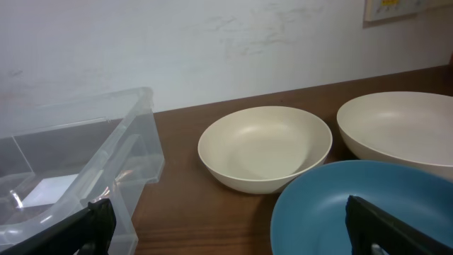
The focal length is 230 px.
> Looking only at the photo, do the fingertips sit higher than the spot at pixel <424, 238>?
Yes
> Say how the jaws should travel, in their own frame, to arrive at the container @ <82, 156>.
Left 27.5 cm; down 16.2 cm; forward 30.1 cm
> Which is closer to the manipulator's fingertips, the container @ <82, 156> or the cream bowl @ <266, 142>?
The cream bowl
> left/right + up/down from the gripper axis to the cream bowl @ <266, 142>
Right 7.4 cm; down 12.9 cm
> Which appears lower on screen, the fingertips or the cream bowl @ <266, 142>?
The fingertips
